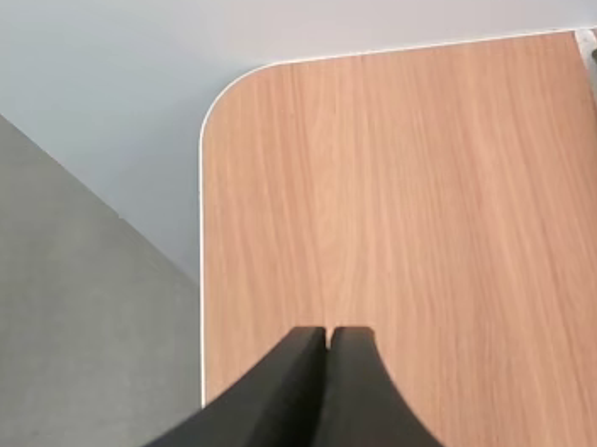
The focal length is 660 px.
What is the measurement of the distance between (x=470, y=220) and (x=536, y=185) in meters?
0.039

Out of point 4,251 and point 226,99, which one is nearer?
point 226,99

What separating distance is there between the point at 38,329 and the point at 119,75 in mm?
825

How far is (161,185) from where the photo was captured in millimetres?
510

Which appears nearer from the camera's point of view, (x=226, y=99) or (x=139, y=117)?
(x=226, y=99)

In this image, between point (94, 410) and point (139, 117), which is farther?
point (94, 410)

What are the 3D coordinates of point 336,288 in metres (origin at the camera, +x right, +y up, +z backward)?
(0.019, -0.031, -0.320)

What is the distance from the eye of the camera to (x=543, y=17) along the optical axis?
34.0 cm

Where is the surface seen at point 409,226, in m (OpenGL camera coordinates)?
(0.055, -0.001, -0.325)

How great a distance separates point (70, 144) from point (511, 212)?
11.08 inches

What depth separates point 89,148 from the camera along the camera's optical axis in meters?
0.448

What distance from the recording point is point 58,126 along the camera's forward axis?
0.420 m

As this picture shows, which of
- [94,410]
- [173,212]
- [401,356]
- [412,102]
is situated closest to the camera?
[401,356]

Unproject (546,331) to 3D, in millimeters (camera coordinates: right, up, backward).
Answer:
(115, -50, -294)

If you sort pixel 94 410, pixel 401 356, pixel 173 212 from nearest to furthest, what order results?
pixel 401 356
pixel 173 212
pixel 94 410

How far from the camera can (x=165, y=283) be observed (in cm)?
109.1

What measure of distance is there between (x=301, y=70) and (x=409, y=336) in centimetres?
16.0

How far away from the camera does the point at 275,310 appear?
0.321 meters

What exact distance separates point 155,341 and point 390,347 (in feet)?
2.647

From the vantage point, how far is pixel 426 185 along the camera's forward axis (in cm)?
33.1

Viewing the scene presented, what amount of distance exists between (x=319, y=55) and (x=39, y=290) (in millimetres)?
889

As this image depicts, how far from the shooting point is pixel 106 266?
111.9 cm

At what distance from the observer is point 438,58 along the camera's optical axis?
0.357 m
